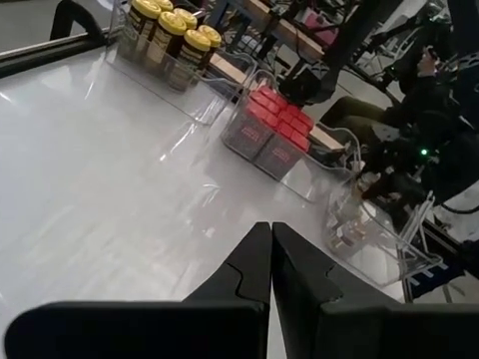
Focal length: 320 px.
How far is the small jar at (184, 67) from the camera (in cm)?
57.8
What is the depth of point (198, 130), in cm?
57.7
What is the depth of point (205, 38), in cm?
58.4
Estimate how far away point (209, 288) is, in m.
0.063
